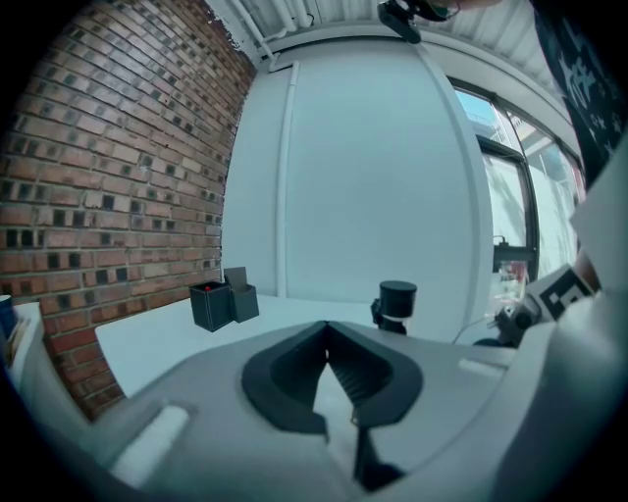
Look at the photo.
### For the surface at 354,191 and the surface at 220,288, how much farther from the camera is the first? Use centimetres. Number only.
22

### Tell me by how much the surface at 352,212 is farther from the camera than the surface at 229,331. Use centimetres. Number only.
25

